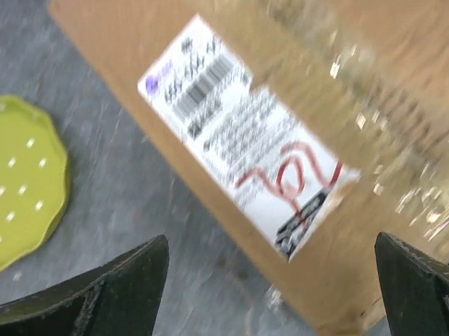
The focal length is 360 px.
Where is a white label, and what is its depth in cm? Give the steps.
Location: (261, 155)
Endpoints: (159, 57), (323, 217)
Size in the image = sqrt((323 - 159)^2 + (217 - 57)^2) = 229 px
Real size: about 12.3 cm
Depth = focal length * real size / size in the image = 360 * 12.3 / 229 = 19.3 cm
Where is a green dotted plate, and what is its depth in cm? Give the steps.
Location: (21, 155)
Endpoints: (22, 100), (22, 257)
Size in the image = 257 - 100 = 157 px
Real size: about 17.2 cm
Depth = focal length * real size / size in the image = 360 * 17.2 / 157 = 39.4 cm
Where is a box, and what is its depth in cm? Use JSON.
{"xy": [261, 116], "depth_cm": 18.4}
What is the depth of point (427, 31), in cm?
18.2
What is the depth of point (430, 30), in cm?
18.2
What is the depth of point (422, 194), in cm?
17.0
